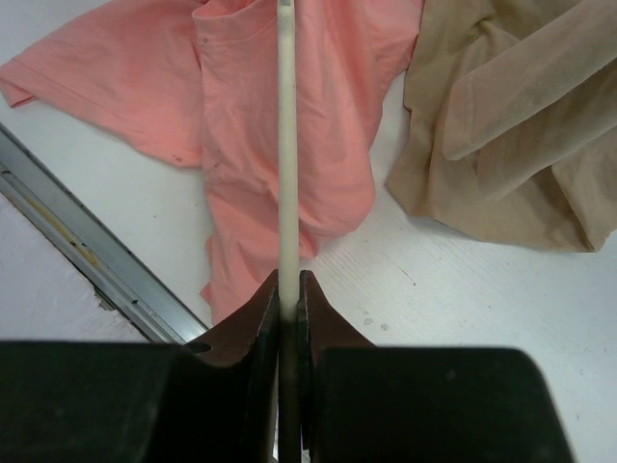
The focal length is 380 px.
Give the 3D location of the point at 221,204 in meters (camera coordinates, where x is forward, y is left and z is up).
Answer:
(0.318, 0.074, 0.028)

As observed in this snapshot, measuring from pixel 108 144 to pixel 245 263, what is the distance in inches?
6.96

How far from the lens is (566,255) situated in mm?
360

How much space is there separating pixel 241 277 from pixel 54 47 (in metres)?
0.270

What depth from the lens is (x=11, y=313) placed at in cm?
32.2

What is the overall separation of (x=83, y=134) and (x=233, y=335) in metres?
0.350

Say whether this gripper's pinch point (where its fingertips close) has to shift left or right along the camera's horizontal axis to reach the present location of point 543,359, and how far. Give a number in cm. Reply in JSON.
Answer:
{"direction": "right", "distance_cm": 2.7}

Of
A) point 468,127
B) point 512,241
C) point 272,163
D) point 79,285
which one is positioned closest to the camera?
point 468,127

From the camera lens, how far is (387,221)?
13.96 inches

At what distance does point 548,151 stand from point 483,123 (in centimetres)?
4.2

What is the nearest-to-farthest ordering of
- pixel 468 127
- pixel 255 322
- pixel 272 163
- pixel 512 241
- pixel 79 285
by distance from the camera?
pixel 255 322 < pixel 468 127 < pixel 272 163 < pixel 79 285 < pixel 512 241

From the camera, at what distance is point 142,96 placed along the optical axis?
350 mm

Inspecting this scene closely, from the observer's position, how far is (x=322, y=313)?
0.099 metres

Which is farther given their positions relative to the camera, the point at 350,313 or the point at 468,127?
the point at 350,313

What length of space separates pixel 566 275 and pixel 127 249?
0.411 m

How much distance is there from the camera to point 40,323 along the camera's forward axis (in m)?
0.322

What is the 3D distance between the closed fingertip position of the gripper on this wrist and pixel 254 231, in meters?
0.167

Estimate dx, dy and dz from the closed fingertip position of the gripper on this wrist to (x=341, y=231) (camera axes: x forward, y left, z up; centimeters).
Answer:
(13.4, -3.1, 2.1)

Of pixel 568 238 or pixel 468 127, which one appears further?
pixel 568 238

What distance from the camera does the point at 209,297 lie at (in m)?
0.330

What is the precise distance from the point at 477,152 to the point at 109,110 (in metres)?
0.320

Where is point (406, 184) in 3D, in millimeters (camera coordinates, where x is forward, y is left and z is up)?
(350, -90, 49)

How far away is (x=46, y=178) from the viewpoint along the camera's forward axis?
0.349 m

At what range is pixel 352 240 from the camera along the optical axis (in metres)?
0.350

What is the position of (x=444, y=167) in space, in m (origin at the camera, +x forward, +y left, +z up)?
(0.339, -0.122, 0.063)

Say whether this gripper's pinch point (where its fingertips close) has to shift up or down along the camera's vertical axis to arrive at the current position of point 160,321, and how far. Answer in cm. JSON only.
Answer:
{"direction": "down", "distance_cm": 5.8}

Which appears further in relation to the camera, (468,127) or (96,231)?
(96,231)
